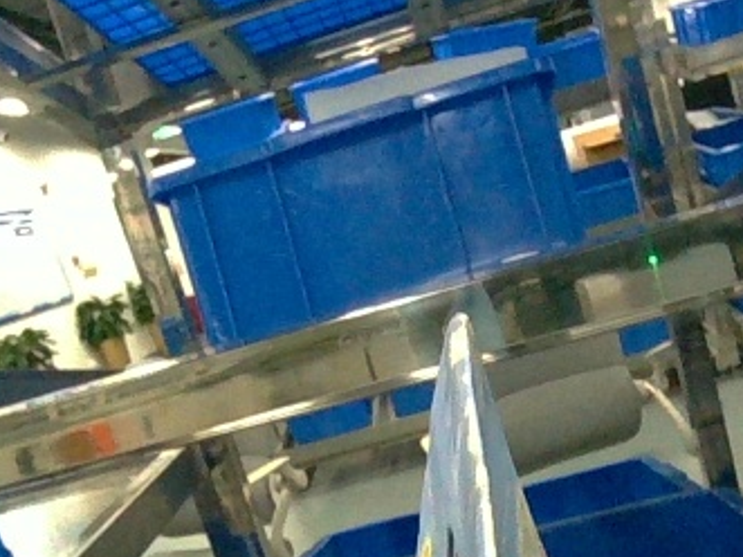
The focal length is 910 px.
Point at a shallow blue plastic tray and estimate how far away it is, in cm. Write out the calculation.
Pixel: (402, 196)
Edge pixels: (188, 260), (561, 151)
Span in the image = sqrt((561 - 188)**2 + (260 - 151)**2) = 389 px
Physical span ~ 33.0 cm
Depth = focal length * physical span / span in the image = 910 * 33.0 / 389 = 77.2 cm
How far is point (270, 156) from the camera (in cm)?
76.3
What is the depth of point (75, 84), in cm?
100.5
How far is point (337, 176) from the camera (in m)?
0.765
